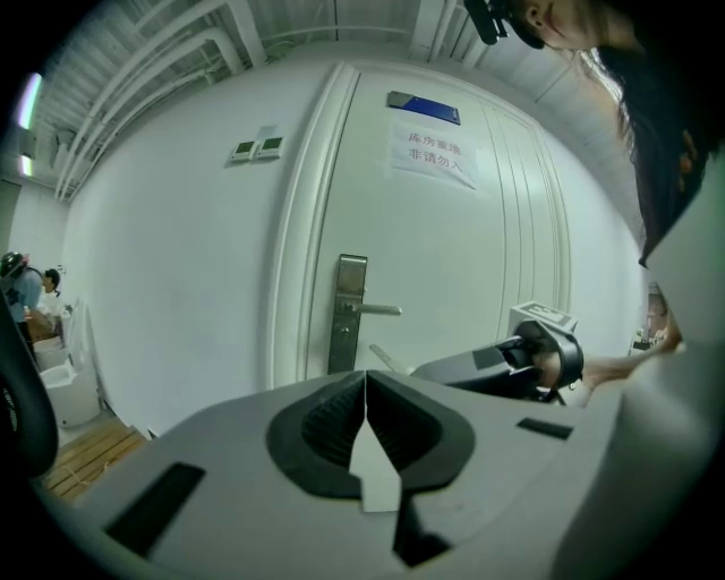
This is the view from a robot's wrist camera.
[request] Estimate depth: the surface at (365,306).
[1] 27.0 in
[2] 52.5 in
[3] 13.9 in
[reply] 3
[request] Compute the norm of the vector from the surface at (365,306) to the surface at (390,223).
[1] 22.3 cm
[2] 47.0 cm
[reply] 1
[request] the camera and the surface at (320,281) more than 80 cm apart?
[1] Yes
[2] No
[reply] 2
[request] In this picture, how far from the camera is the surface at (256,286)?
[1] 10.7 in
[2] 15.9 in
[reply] 2
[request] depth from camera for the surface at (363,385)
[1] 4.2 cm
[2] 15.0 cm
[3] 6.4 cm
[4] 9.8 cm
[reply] 4
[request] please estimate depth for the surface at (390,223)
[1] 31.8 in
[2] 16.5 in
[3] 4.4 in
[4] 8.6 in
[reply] 2
